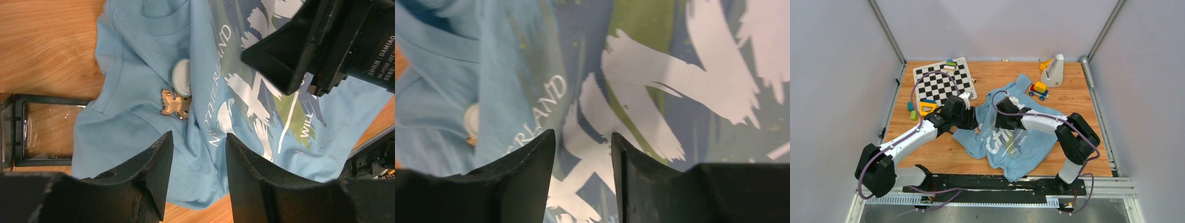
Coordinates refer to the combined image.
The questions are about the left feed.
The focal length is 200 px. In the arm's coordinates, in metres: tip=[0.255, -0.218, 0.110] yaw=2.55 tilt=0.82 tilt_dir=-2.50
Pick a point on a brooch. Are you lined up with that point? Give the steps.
Brooch: pixel (175, 103)
Spot straight below the gripper: (173, 119)
Offset right in the image ~ 0.005 m
Offset up in the image ~ 0.018 m
Image right, in the arm's axes = (cos(yaw), sin(yaw)) = (cos(2.55), sin(2.55)) = (-0.830, 0.558)
Image up, in the arm's axes = (-sin(yaw), cos(yaw)) = (-0.558, -0.830)
Move = offset right * image right + offset up * image up = 0.005 * (-0.830, 0.558) + 0.018 * (-0.558, -0.830) = (-0.014, -0.012) m
New position = tip + move = (0.255, -0.218) + (-0.014, -0.012) = (0.241, -0.230) m
Length of the move = sqrt((-0.014)**2 + (-0.012)**2) = 0.018 m
Lined up (within 0.02 m)? 0.018 < 0.02, so yes
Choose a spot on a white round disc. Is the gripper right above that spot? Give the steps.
White round disc: pixel (182, 76)
Spot straight below the gripper: (173, 119)
Offset right in the image ~ 0.009 m
Offset up in the image ~ 0.048 m
Image right, in the arm's axes = (cos(yaw), sin(yaw)) = (cos(2.55), sin(2.55)) = (-0.830, 0.558)
Image up, in the arm's axes = (-sin(yaw), cos(yaw)) = (-0.558, -0.830)
Move = offset right * image right + offset up * image up = 0.009 * (-0.830, 0.558) + 0.048 * (-0.558, -0.830) = (-0.034, -0.035) m
New position = tip + move = (0.255, -0.218) + (-0.034, -0.035) = (0.221, -0.253) m
Length of the move = sqrt((-0.034)**2 + (-0.035)**2) = 0.049 m
Lined up (within 0.02 m)? 0.049 >= 0.02, so no
